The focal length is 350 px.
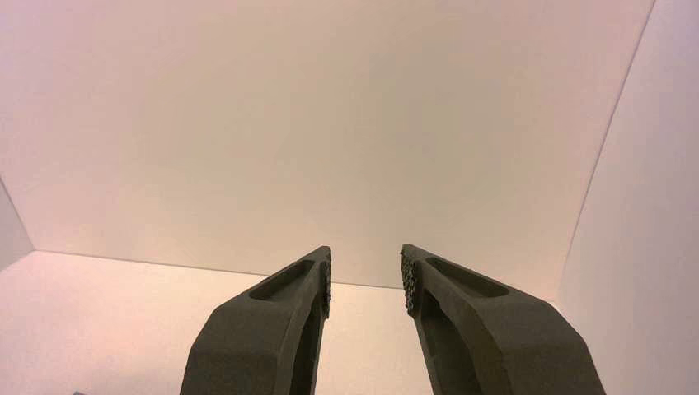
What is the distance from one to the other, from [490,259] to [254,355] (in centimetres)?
61.2

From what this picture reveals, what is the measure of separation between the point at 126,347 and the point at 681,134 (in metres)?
0.800

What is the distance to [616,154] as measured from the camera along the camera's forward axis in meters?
0.478

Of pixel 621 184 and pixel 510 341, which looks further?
pixel 621 184

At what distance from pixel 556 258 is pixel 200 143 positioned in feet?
2.092

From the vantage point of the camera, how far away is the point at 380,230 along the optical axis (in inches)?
24.48

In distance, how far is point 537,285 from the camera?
0.617 metres

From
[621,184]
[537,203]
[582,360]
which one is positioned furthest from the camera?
[537,203]

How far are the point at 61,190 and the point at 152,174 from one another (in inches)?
8.81

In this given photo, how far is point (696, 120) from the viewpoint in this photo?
0.369 meters

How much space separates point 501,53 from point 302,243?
0.450 metres

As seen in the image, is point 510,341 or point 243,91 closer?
point 510,341

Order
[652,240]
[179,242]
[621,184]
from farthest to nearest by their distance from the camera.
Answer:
[179,242] > [621,184] > [652,240]

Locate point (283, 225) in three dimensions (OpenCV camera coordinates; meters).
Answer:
(-0.120, 0.055, 0.650)

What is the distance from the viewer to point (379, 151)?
1.812ft

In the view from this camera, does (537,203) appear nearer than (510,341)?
No

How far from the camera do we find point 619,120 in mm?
471

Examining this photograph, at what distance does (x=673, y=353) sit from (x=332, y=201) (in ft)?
1.568

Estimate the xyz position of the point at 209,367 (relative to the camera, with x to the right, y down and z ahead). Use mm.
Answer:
(-27, 34, 68)

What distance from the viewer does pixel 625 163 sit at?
0.461 meters

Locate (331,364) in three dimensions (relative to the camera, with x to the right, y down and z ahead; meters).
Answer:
(-0.024, 0.255, 0.525)

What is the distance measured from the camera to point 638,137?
441 millimetres

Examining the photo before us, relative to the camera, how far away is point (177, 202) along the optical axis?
665 millimetres
